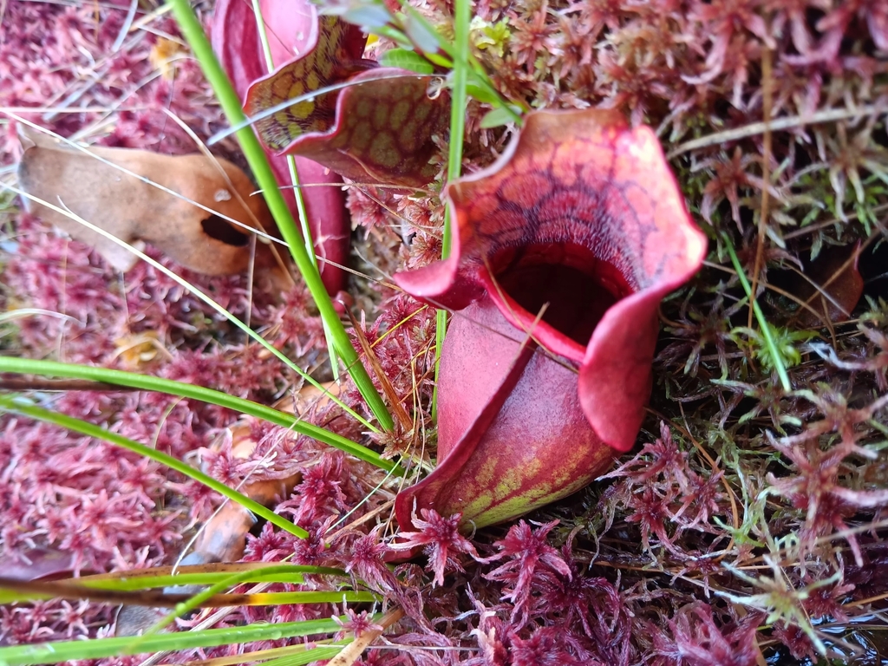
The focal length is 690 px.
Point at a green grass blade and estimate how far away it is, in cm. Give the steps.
Pixel: (760, 319)
Opposite edges: (725, 235), (790, 390)
Apparent size = √((790 − 725)² + (390 − 235)²) = 168 px
Physical size ≈ 4.3 cm
Distance = focal length × physical size / apparent size = 690 × 4.3 / 168 = 17.7 cm
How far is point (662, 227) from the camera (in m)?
0.15
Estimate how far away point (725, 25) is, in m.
0.16
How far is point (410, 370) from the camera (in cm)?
25.2
